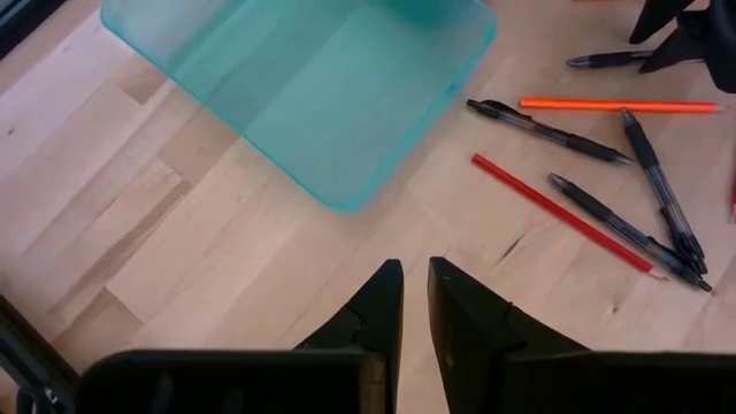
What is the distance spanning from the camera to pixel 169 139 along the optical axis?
0.332 m

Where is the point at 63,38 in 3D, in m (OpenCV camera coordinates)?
(-0.300, -0.168, 0.359)

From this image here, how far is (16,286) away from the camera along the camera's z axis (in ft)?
1.016

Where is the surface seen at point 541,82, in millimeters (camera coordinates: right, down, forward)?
(150, -113, 326)

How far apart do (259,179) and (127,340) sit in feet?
0.545

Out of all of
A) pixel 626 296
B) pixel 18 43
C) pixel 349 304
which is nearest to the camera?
pixel 349 304

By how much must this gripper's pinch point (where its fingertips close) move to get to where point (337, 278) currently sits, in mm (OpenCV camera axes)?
(-37, 36, 188)

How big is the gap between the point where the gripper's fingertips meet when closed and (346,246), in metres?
0.196

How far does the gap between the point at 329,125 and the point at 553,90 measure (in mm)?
199

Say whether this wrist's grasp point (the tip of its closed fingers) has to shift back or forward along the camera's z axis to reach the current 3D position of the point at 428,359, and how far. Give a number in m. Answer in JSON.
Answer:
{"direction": "forward", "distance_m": 0.172}

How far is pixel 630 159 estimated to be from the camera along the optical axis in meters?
0.302

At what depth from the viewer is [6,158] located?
33.5 cm

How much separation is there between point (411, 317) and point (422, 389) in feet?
0.171

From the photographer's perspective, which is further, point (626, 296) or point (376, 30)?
point (376, 30)

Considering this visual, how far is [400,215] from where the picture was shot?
1.007ft

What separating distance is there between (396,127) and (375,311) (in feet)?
0.884

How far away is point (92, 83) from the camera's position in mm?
348

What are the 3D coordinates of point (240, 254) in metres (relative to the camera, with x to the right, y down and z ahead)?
(-0.107, 0.037, 0.306)

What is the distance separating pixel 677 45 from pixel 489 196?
17.4 centimetres

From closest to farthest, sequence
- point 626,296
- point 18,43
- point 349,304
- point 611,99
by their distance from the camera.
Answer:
point 349,304, point 626,296, point 611,99, point 18,43

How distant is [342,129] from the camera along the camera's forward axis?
32.5 cm

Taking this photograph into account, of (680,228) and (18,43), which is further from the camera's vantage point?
(18,43)

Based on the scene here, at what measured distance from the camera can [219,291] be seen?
0.985 feet

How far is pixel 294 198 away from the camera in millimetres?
314

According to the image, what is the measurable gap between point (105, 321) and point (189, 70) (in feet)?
0.754

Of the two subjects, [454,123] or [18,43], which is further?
[18,43]

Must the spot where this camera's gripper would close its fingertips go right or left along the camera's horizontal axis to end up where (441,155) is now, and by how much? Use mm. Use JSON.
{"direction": "right", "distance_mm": 49}
